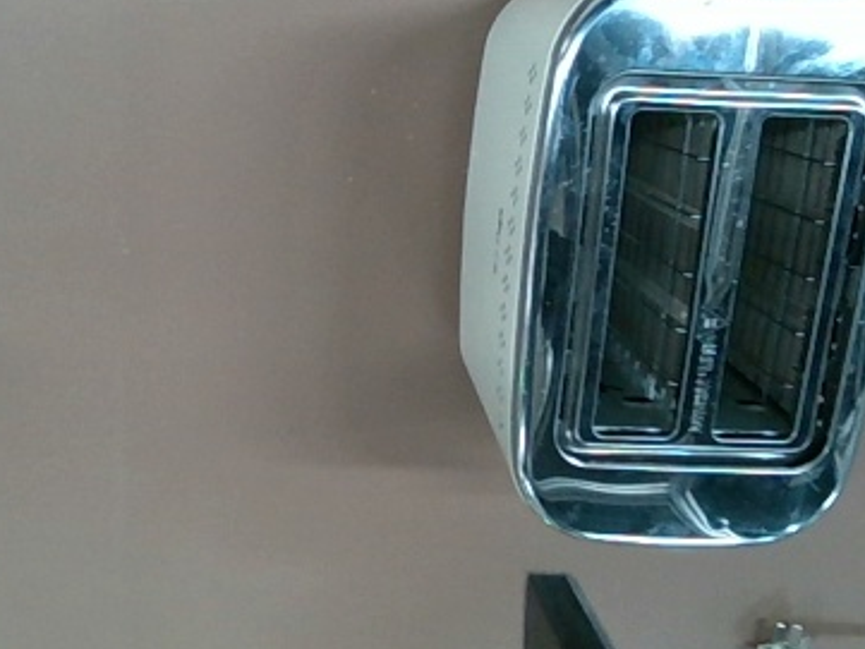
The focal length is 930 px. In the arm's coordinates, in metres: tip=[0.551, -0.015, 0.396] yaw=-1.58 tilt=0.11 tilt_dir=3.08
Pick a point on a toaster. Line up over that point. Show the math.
Toaster: pixel (696, 255)
Going straight down, the gripper lands at: (298, 206)
Offset right in the image ≈ 0.169 m
Offset up in the image ≈ 0.007 m (measured in the arm's xy plane; from this camera angle, the point appears below the landing spot)
Image right, in the arm's axes = (cos(yaw), sin(yaw)) = (cos(-1.58), sin(-1.58)) = (-0.009, -1.000)
Image up, in the arm's axes = (-sin(yaw), cos(yaw)) = (1.000, -0.009)
Move = offset right × image right + offset up × image up = 0.169 × (-0.009, -1.000) + 0.007 × (1.000, -0.009) = (0.005, -0.169) m
Target = tip + move = (0.551, -0.015) + (0.005, -0.169) = (0.556, -0.184) m
Length of the move = √(0.005² + (-0.169)²) = 0.169 m
Lined up before the move (within 0.02 m)? 0.169 ≥ 0.02, so no
